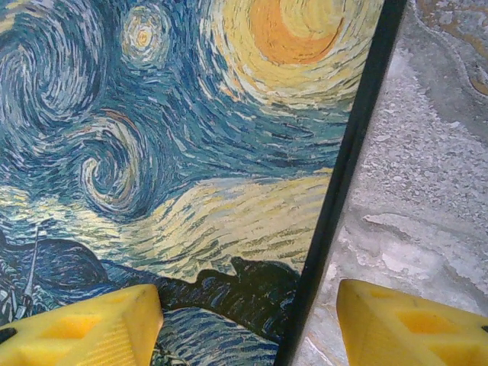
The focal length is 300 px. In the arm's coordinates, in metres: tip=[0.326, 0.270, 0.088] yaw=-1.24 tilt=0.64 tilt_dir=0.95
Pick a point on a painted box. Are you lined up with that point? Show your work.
Painted box: pixel (191, 152)
Spot straight below the gripper: (250, 294)
Offset right in the image ≈ -0.018 m
Offset up in the image ≈ 0.045 m
Image right, in the arm's axes = (cos(yaw), sin(yaw)) = (cos(-1.24), sin(-1.24)) = (0.325, -0.946)
Image up, in the arm's axes = (-sin(yaw), cos(yaw)) = (0.946, 0.325)
Move = offset right × image right + offset up × image up = -0.018 × (0.325, -0.946) + 0.045 × (0.946, 0.325) = (0.037, 0.032) m
New position = tip + move = (0.326, 0.270) + (0.037, 0.032) = (0.363, 0.302) m
Distance to move = √(0.037² + 0.032²) = 0.049 m
Lined up (within 0.02 m)? 0.049 ≥ 0.02, so no
